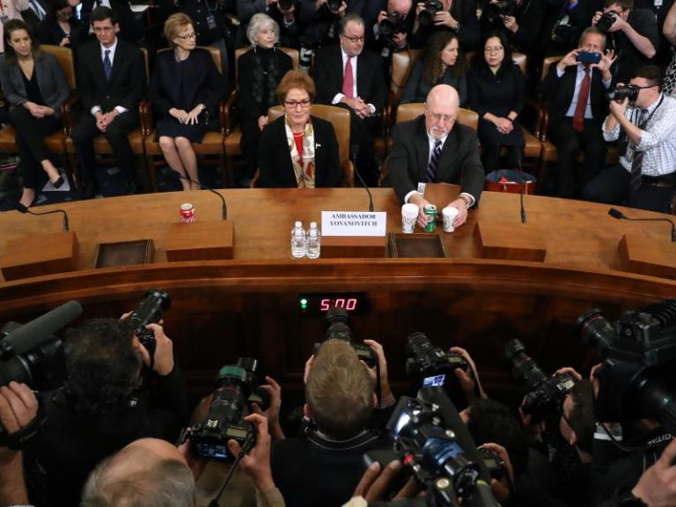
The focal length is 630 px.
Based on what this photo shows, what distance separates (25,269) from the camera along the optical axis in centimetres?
238

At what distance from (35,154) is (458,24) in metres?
3.07

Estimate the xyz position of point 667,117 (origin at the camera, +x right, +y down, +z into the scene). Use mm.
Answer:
(1843, -760, 3519)

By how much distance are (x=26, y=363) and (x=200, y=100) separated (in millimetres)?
3120

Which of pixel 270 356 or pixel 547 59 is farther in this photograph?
pixel 547 59

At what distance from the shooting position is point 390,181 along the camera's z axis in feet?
10.5

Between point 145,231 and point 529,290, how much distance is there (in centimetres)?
162

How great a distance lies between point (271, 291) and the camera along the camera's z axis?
246 centimetres

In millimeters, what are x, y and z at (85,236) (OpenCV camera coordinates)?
(-1075, -73, 2687)

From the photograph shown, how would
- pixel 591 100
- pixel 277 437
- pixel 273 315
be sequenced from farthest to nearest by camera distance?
1. pixel 591 100
2. pixel 273 315
3. pixel 277 437

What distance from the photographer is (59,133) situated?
4323 mm

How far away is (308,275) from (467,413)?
900mm

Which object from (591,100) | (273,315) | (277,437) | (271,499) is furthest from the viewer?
(591,100)

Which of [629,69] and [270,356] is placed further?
[629,69]

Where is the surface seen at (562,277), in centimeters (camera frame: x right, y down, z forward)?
(87, 9, 244)

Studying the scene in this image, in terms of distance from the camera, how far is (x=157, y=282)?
2411mm

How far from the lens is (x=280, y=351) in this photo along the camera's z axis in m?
2.65

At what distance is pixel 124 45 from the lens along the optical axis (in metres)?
4.36

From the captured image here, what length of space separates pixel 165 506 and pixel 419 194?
6.50ft

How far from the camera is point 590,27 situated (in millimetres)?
4185

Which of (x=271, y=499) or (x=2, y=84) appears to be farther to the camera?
(x=2, y=84)

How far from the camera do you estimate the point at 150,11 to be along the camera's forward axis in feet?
16.7

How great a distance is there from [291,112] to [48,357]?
6.81 feet
